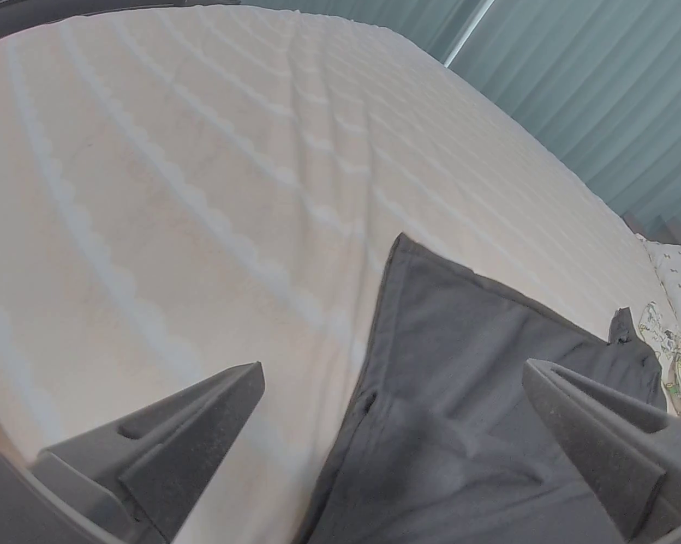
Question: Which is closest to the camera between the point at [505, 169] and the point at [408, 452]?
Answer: the point at [408, 452]

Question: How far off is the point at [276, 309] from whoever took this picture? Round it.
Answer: 18 cm

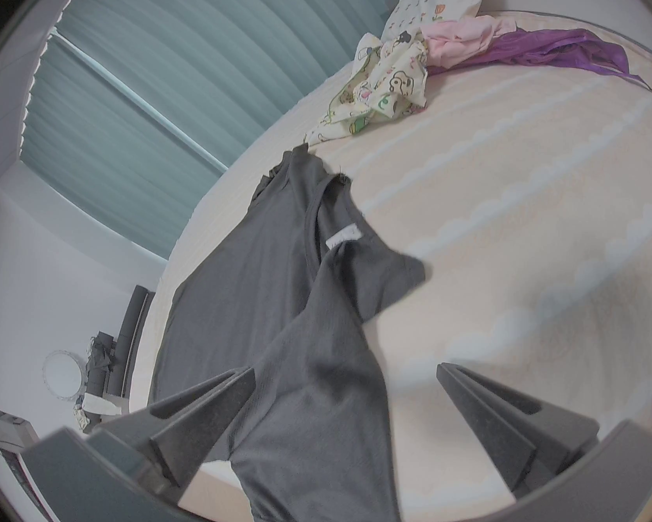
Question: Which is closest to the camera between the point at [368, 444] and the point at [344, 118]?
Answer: the point at [368, 444]

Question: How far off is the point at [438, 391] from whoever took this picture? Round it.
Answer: 9 cm

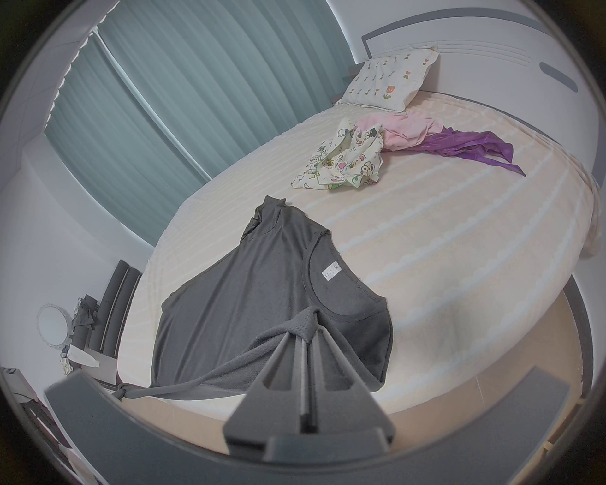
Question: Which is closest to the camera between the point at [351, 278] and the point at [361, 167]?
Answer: the point at [351, 278]

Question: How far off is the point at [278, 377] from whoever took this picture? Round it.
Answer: 5 cm

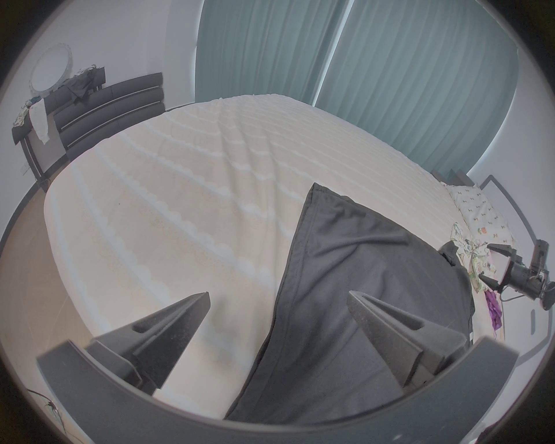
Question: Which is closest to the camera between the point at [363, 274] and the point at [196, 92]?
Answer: the point at [363, 274]

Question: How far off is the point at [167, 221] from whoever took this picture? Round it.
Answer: 17 cm

